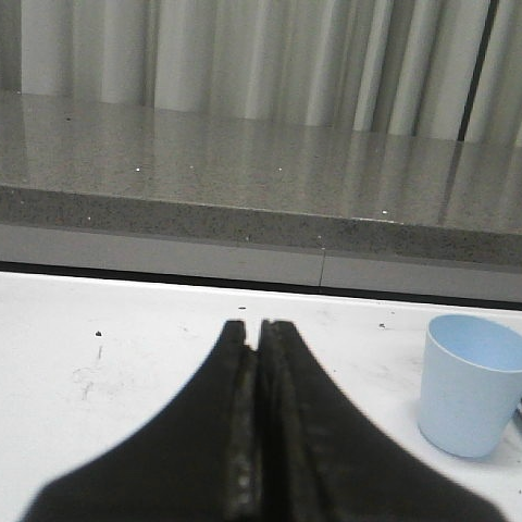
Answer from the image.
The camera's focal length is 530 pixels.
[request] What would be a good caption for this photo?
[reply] A robot gripper near a light blue cup on a white surface.
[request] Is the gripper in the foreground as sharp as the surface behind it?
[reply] No, the gripper looks blurry while the surface behind it is clearer.
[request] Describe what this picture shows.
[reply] A dark gripper points over a white surface with a light blue cup on the right, and behind it are a speckled grey stone ledge and a pale, vertically ridged backdrop.
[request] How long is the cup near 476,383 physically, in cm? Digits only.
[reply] 10.3
